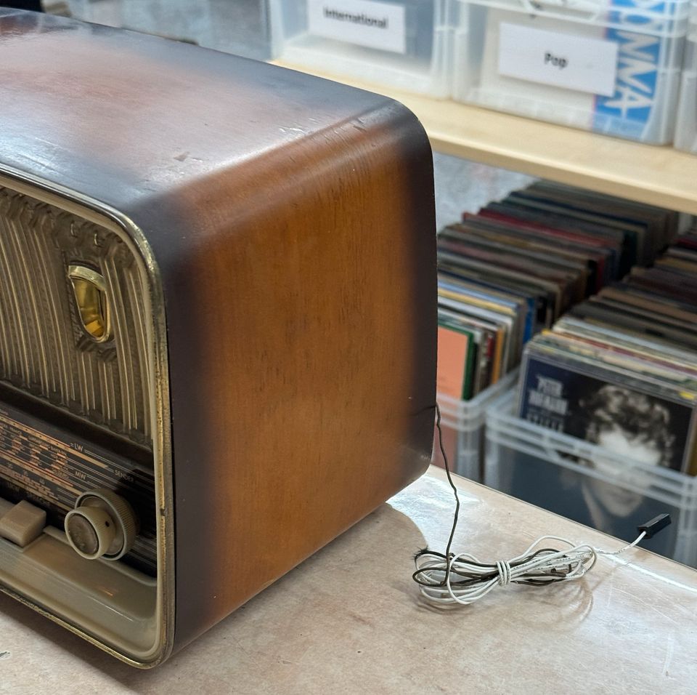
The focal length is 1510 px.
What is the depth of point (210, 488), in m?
1.215
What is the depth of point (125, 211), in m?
1.138
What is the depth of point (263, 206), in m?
1.193
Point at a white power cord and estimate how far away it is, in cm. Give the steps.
Position in the image: (518, 569)
Edge pixels: (416, 569), (669, 523)
Span in the image = sqrt((669 - 416)^2 + (569 - 523)^2) = 257 px
Physical span: about 23.3 cm
Distance from the camera = focal length * physical span / span in the image = 1510 * 23.3 / 257 = 136.9 cm
